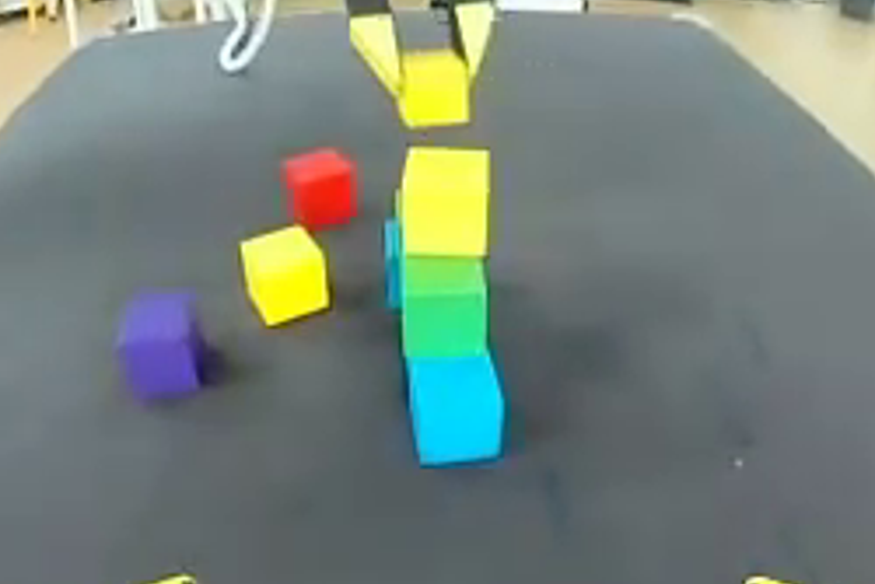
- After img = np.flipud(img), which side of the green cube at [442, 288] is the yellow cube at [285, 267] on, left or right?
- Left
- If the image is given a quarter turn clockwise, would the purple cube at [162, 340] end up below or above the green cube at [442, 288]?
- Above
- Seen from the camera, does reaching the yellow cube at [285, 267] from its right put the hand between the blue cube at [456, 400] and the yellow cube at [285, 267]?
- Yes
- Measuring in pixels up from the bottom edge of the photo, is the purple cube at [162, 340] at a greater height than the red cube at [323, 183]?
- No
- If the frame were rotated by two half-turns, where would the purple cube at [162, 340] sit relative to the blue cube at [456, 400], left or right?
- Left
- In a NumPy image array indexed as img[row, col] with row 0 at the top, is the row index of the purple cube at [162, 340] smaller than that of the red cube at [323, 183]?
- No
